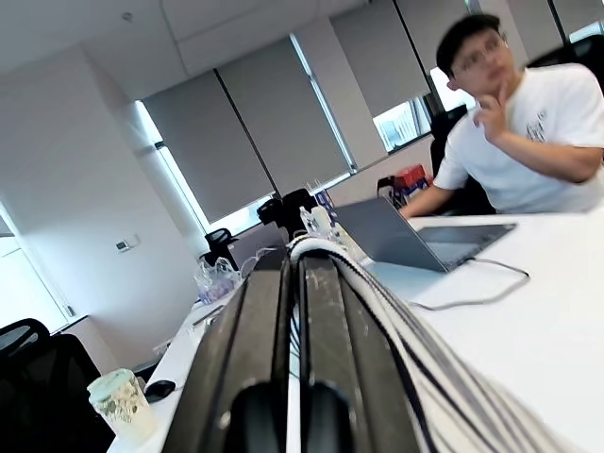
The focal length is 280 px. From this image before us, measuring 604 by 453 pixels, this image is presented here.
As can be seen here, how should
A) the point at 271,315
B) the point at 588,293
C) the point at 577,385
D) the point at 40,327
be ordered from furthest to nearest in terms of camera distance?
the point at 40,327 → the point at 588,293 → the point at 577,385 → the point at 271,315

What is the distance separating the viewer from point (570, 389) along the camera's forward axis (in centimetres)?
31.9

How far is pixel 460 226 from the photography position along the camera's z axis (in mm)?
907

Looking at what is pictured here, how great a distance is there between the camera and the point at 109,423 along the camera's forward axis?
605 millimetres

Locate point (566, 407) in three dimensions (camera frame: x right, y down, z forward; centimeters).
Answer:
(28.5, 17.9, 30.4)

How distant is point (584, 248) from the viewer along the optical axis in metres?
0.536

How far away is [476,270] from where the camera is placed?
64.2 cm

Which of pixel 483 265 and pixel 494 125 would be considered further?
pixel 494 125

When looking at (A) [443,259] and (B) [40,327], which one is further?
(B) [40,327]

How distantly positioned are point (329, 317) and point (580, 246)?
716 millimetres

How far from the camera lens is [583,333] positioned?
1.230 feet

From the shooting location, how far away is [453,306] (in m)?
0.560

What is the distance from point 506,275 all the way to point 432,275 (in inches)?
6.43

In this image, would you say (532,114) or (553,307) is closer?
(553,307)

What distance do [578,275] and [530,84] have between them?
737 millimetres

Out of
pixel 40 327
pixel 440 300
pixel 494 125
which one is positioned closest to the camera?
pixel 440 300

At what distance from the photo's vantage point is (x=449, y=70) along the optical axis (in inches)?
38.12

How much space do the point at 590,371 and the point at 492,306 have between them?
0.188 m

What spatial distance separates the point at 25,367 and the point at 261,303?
1.826 metres

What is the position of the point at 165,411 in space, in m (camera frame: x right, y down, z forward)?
(-0.337, 0.415, 0.699)

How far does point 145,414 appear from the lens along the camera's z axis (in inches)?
25.14

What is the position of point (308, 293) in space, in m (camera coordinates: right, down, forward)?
(0.001, 0.012, 0.068)

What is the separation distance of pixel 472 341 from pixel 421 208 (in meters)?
0.954
